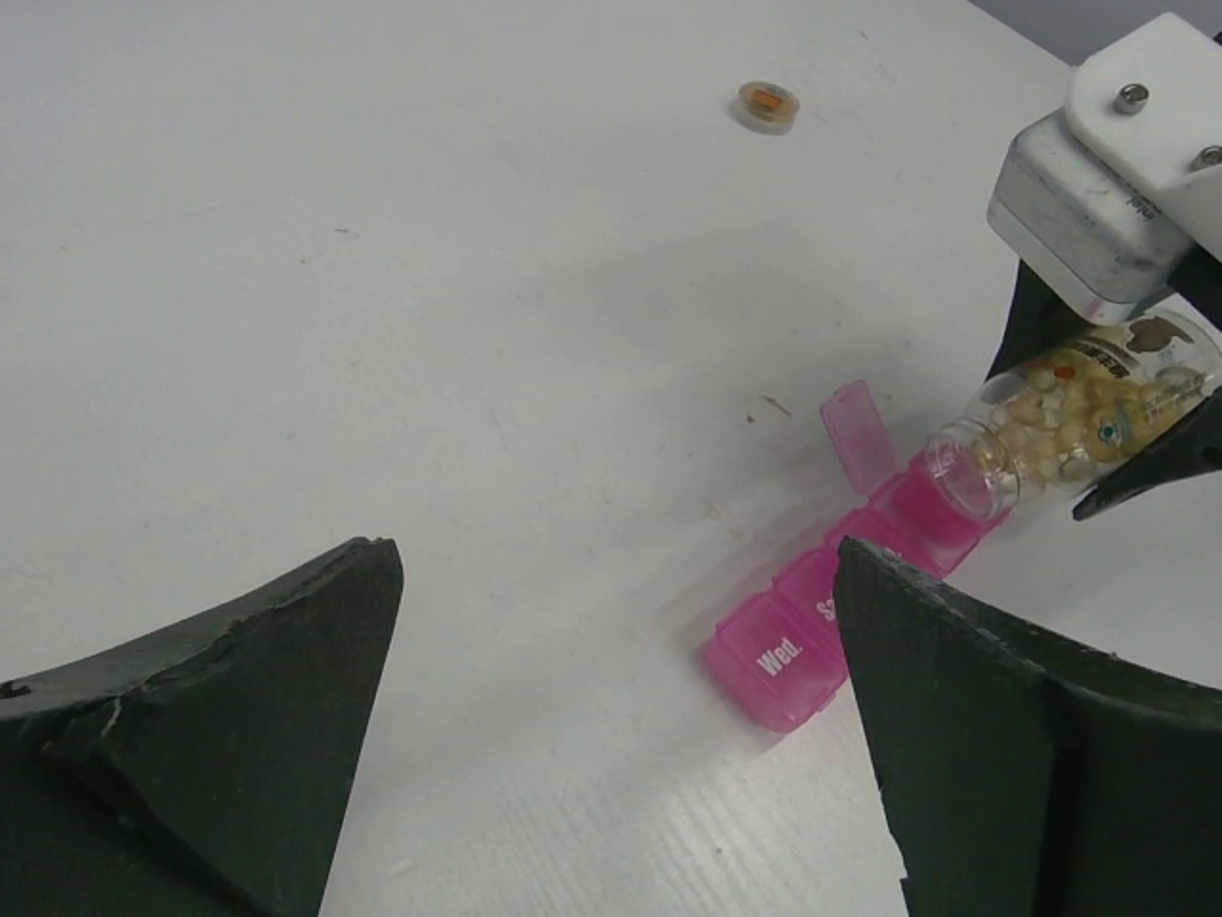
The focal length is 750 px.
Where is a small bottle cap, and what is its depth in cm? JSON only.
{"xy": [766, 106], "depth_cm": 46.1}
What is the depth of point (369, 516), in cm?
26.6
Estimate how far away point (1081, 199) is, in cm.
15.3
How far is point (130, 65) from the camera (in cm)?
39.8
